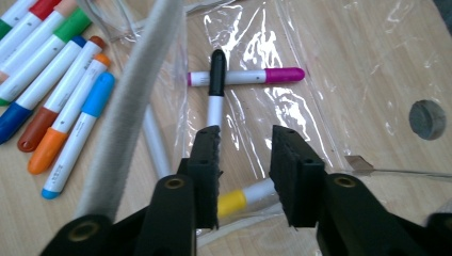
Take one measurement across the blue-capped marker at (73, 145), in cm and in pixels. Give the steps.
Physical size ~ 13.4 cm
Opposite edges: (47, 199), (109, 74)
Size in pixels = sqrt((109 - 47)**2 + (199 - 74)**2) = 140 px
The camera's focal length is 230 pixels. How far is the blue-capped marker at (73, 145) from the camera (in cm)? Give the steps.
Depth = focal length * physical size / size in pixels = 230 * 13.4 / 140 = 22.0 cm
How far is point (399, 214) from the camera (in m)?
0.262
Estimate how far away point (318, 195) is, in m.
0.077
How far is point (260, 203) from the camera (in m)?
0.249
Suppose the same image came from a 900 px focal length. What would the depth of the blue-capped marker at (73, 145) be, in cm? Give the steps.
Depth = focal length * physical size / size in pixels = 900 * 13.4 / 140 = 86.1 cm
